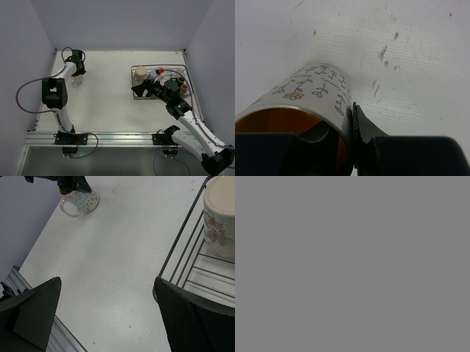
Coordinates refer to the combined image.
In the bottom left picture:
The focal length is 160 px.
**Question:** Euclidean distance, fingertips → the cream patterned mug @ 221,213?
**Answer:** Approx. 16.3 cm.

